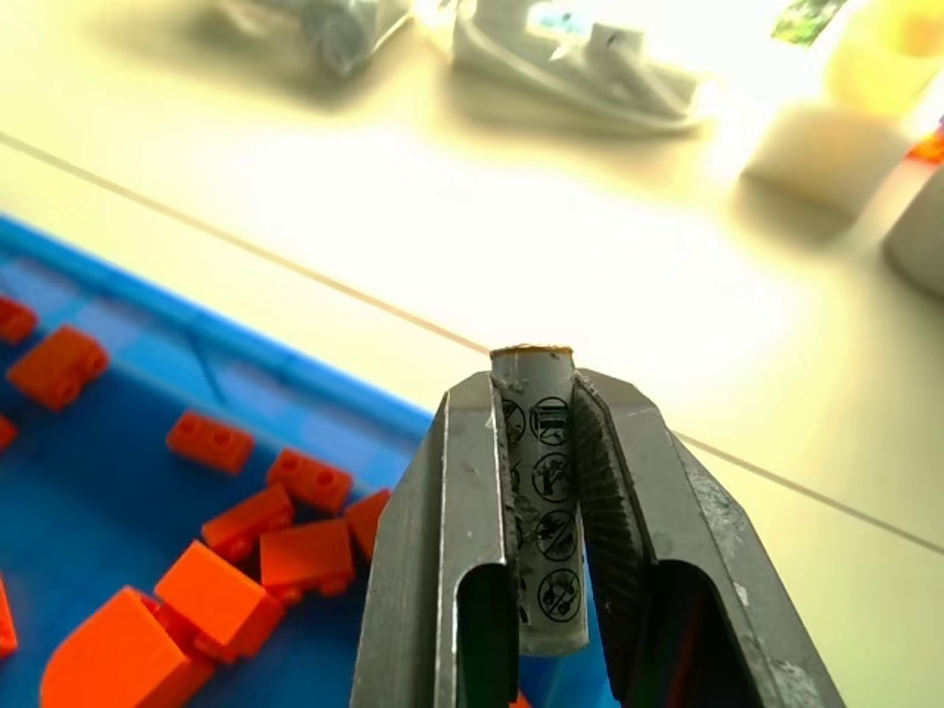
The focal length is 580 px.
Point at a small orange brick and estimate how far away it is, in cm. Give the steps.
Position in the image: (306, 556)
Edges: (261, 570), (351, 553)
Size in pixels = √((351 - 261)² + (570 - 553)²) = 92 px
Physical size ≈ 3.0 cm
Distance = focal length · physical size / size in pixels = 580 · 3.0 / 92 = 18.9 cm
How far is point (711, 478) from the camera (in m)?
0.067
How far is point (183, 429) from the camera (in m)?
0.229
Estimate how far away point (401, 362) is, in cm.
26.7
